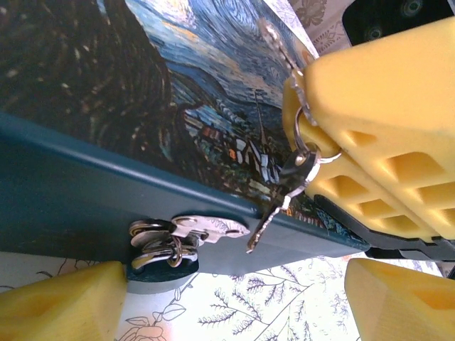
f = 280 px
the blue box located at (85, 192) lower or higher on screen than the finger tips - Higher.
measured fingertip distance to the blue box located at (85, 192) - 6 centimetres.
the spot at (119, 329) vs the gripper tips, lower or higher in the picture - Lower.
